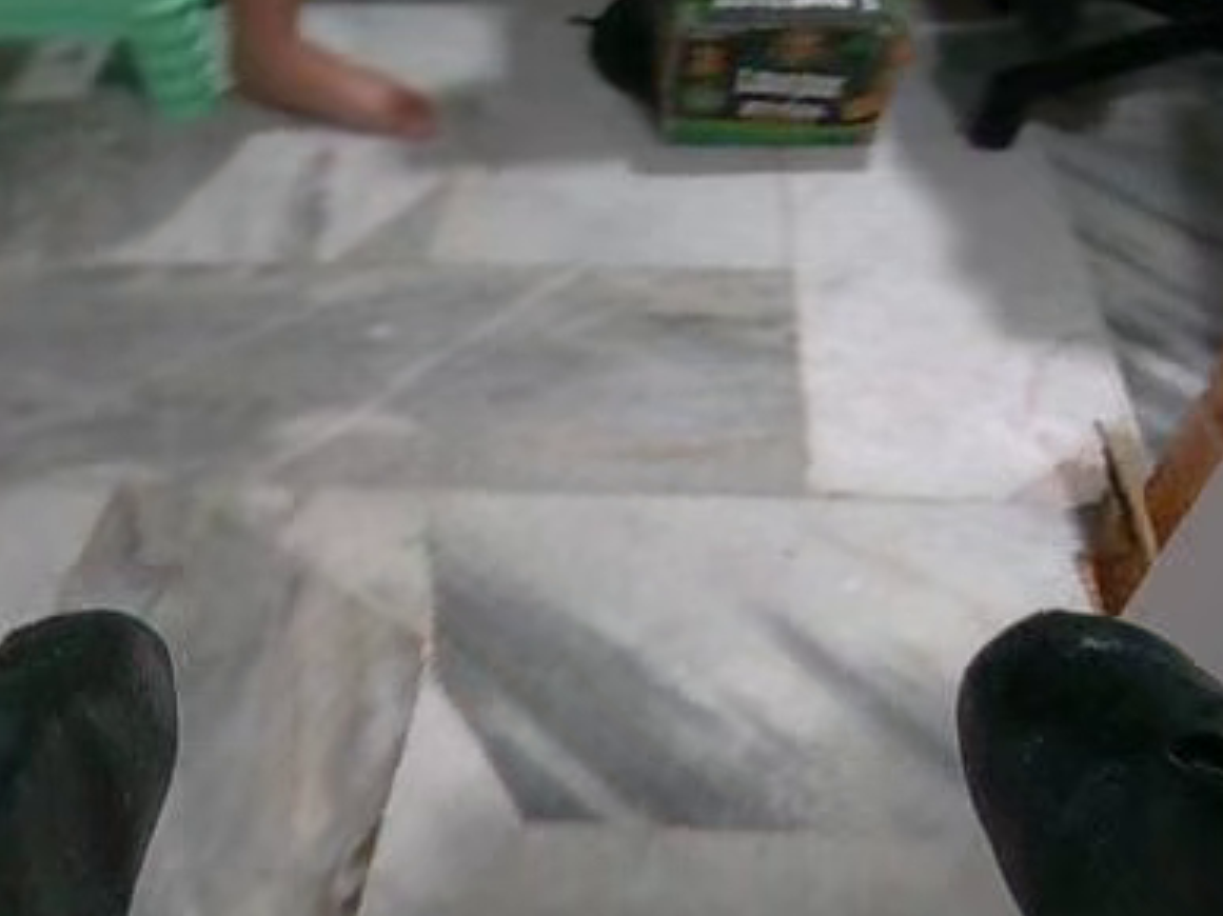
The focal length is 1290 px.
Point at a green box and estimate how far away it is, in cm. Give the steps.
Pixel: (785, 23)
Opposite edges: (665, 30), (905, 30)
Span in the image = 905 - 665 = 240 px
Real span ~ 22.1 cm
Depth = focal length * real span / span in the image = 1290 * 22.1 / 240 = 118.8 cm
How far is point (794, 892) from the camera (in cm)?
81.7
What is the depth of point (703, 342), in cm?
112.0
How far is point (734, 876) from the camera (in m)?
0.82
